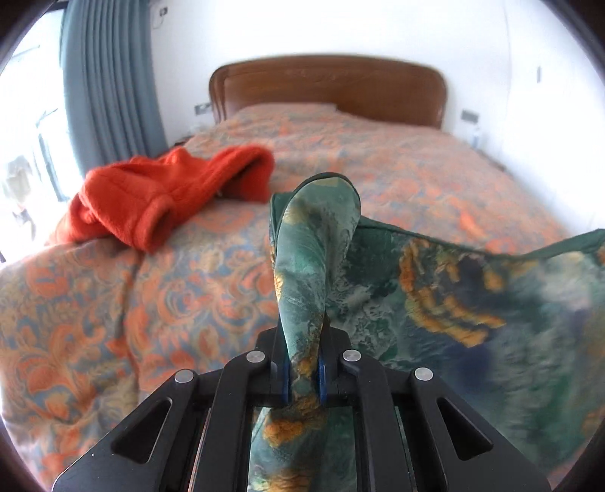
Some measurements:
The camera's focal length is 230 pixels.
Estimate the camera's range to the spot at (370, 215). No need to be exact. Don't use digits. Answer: Forty-two centimetres
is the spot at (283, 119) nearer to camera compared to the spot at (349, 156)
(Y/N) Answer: N
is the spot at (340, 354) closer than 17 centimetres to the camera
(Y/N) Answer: Y
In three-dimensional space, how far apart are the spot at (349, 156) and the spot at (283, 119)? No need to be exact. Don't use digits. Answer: Fifty-eight centimetres
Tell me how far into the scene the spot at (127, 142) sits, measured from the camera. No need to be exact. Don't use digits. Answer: One hundred forty-three centimetres
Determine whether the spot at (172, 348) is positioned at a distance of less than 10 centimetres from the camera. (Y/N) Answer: N
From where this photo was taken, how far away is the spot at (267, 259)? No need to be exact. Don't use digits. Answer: Thirty-four centimetres
